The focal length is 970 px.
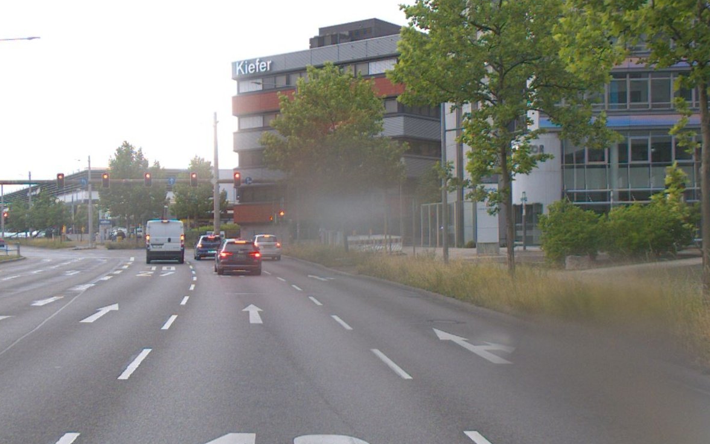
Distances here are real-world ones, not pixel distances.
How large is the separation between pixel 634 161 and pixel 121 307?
47.0m

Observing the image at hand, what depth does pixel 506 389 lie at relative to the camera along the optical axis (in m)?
10.7

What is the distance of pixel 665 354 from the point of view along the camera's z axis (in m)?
12.7

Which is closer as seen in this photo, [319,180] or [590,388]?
[590,388]

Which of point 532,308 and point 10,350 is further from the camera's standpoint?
point 532,308

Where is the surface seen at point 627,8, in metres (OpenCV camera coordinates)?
(3.50, -2.62, 12.91)

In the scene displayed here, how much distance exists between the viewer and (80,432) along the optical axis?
786 cm

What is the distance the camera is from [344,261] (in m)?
48.9

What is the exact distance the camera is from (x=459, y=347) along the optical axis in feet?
48.0

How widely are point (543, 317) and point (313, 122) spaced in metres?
34.1

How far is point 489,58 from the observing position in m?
24.4

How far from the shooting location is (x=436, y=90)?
24703mm

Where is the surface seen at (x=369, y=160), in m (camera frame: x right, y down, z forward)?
(0.71, -2.97, 50.15)

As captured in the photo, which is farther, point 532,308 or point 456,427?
point 532,308

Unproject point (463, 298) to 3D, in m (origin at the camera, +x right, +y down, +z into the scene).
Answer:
(2.62, 1.76, 23.87)

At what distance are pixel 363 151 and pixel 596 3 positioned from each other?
119 feet

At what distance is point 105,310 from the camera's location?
2102 centimetres

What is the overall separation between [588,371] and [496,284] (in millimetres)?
11388

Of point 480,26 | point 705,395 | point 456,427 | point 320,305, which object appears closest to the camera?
point 456,427

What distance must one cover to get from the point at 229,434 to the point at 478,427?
215cm

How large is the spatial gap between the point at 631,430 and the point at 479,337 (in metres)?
7.89

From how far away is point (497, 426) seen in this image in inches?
336

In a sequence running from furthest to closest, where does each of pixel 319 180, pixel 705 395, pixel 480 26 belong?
pixel 319 180 > pixel 480 26 > pixel 705 395
